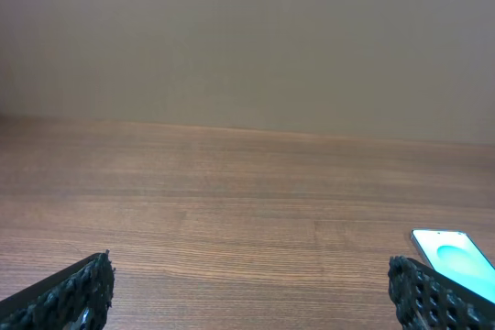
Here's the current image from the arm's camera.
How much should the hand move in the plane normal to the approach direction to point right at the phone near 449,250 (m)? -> 0.222m to the right, then 0.166m down
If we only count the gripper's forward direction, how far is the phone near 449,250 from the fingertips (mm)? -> 192mm
